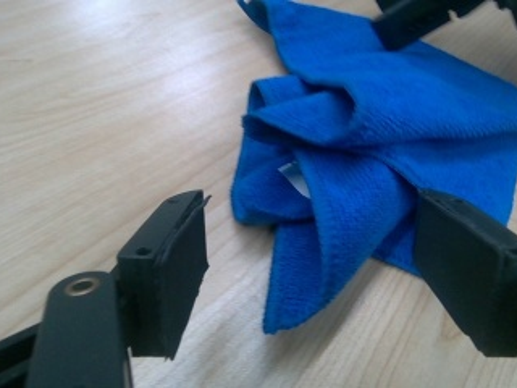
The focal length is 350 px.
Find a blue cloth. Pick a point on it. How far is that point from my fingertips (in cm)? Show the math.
Where the fingertips would meet: pixel (303, 217), depth ≈ 11.4 cm
Blue cloth: pixel (390, 123), depth ≈ 14.7 cm
Forward = object depth - fingertip depth = 14.7 - 11.4 = 3.3 cm
Right of the fingertips ≈ 3.9 cm
Down from the fingertips ≈ -3.7 cm
Distance = √(forward² + right² + down²) = √(3.3² + 3.9² + (-3.7)²) = 6.3 cm
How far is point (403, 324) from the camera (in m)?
0.140
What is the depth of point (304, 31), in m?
0.246
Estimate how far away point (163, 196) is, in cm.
17.0
